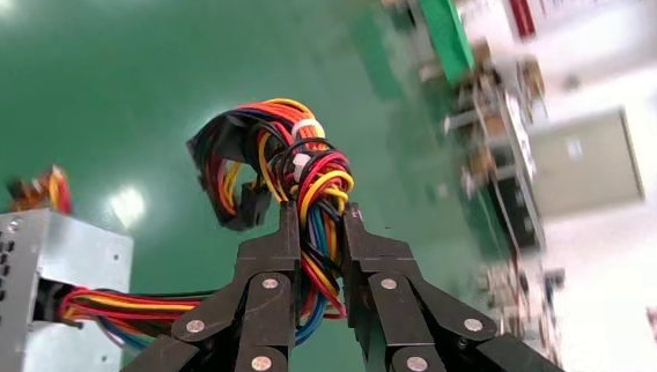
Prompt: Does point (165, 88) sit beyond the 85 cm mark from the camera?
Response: yep

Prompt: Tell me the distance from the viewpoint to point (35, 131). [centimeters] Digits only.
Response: 145.7

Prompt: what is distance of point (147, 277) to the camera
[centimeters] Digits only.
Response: 169.6

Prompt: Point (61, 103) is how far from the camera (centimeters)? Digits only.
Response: 156.4

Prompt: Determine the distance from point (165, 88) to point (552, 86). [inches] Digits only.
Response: 231.0

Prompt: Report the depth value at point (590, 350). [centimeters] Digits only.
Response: 581.4

